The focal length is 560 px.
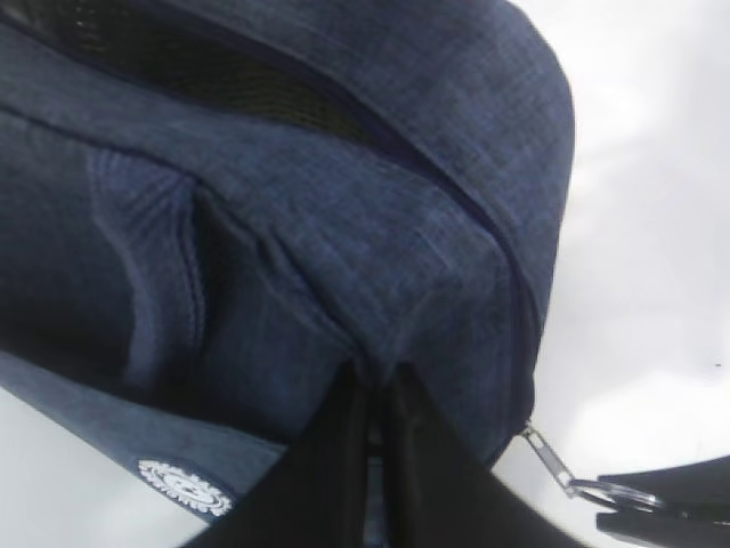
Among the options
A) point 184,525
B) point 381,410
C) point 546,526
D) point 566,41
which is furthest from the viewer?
point 566,41

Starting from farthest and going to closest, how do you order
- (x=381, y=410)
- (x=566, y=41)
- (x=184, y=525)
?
1. (x=566, y=41)
2. (x=184, y=525)
3. (x=381, y=410)

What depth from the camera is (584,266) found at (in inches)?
10.24

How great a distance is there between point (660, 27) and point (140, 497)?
357 millimetres

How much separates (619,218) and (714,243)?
42mm

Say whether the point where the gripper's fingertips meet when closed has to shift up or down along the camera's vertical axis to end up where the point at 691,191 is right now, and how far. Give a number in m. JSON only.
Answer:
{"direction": "up", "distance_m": 0.063}

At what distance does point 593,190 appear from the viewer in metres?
0.279

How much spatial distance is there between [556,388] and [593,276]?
0.187 ft

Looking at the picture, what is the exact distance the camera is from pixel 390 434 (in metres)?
0.090

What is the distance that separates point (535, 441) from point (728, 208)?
0.489 feet

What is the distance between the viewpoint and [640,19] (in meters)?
0.328

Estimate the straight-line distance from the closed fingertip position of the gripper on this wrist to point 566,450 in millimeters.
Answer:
135

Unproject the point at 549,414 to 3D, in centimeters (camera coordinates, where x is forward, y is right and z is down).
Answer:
(22.9, 7.5, 6.5)

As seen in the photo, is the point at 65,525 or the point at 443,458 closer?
the point at 443,458

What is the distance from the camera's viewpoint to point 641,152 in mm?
288

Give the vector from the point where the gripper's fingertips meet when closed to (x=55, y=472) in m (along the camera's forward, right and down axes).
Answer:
(0.103, -0.125, 0.054)

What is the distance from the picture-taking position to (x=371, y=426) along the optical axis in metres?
0.099

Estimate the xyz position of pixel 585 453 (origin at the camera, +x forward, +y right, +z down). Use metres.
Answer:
(0.221, 0.086, 0.078)

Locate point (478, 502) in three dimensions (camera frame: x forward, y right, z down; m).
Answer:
(0.070, 0.014, 0.031)

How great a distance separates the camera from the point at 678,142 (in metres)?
0.289

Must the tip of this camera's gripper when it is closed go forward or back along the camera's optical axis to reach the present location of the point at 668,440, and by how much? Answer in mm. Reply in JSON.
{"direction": "forward", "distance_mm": 102}

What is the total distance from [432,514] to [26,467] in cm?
21.9

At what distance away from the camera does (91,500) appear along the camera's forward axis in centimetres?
21.9

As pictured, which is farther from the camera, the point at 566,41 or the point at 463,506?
the point at 566,41

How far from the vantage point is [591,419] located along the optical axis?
8.93 inches

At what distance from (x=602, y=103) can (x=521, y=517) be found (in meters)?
0.283
